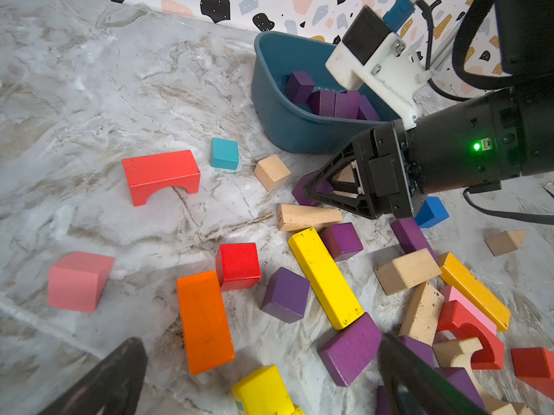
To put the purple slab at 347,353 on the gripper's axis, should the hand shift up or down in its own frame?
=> For pointing at the purple slab at 347,353, the required vertical shift in gripper coordinates is down.
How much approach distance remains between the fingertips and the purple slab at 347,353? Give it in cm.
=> 5.9 cm along the approach axis.
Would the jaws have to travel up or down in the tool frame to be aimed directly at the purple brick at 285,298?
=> To aim directly at the purple brick at 285,298, the end effector must shift, in its own frame, down.
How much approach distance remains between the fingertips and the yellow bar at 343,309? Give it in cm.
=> 8.6 cm along the approach axis.
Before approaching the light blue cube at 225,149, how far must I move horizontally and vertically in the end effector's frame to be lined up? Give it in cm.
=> Shift 4.0 cm to the left and 3.2 cm up.
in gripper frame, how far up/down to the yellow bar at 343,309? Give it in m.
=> The gripper's vertical error to the yellow bar at 343,309, expressed in its own frame, is 0.077 m down.
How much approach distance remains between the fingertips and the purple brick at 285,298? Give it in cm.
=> 7.6 cm along the approach axis.
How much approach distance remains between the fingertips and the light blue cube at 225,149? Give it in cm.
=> 19.0 cm along the approach axis.
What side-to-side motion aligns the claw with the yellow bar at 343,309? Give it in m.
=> 0.071 m to the right, more or less.
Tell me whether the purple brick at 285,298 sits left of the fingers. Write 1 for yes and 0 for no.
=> 0
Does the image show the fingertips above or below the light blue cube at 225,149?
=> The fingertips appear below the light blue cube at 225,149 in the image.
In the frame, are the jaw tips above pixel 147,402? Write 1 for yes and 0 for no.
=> 1.
